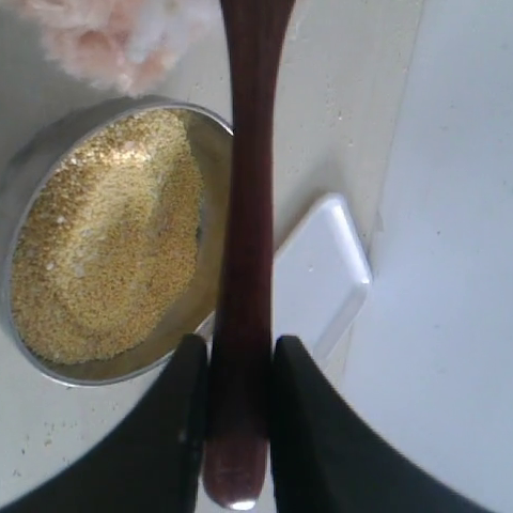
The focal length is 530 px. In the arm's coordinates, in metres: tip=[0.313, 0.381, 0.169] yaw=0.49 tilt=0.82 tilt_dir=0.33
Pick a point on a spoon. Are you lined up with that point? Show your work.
Spoon: at (236, 448)
Spot straight below the gripper: (8, 219)
Error right in the image ≈ -0.014 m (as if seen from straight overhead; perspective puts the point's pixel right of the landing spot)
Error up in the image ≈ -0.001 m
Image right, in the arm's axes = (cos(yaw), sin(yaw)) = (cos(0.49), sin(0.49)) = (0.882, 0.471)
Image up, in the arm's axes = (-sin(yaw), cos(yaw)) = (-0.471, 0.882)
Move = error right × image right + error up × image up = -0.014 × (0.882, 0.471) + (-0.001) × (-0.471, 0.882) = (-0.012, -0.007) m
New position = tip + move = (0.313, 0.381) + (-0.012, -0.007) = (0.301, 0.374) m
Length of the move = √((-0.012)² + (-0.007)²) = 0.014 m
Lined up (within 0.02 m)? 0.014 < 0.02, so yes
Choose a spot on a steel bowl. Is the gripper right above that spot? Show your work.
Steel bowl: at (34, 165)
Spot straight below the gripper: (8, 219)
Error right in the image ≈ 0.016 m
Error up in the image ≈ 0.014 m
Image right, in the arm's axes = (cos(yaw), sin(yaw)) = (cos(0.49), sin(0.49)) = (0.882, 0.471)
Image up, in the arm's axes = (-sin(yaw), cos(yaw)) = (-0.471, 0.882)
Move = error right × image right + error up × image up = 0.016 × (0.882, 0.471) + 0.014 × (-0.471, 0.882) = (0.008, 0.020) m
New position = tip + move = (0.313, 0.381) + (0.008, 0.020) = (0.321, 0.401) m
Length of the move = √(0.008² + 0.020²) = 0.022 m
Lined up (within 0.02 m)? 0.022 ≥ 0.02, so no
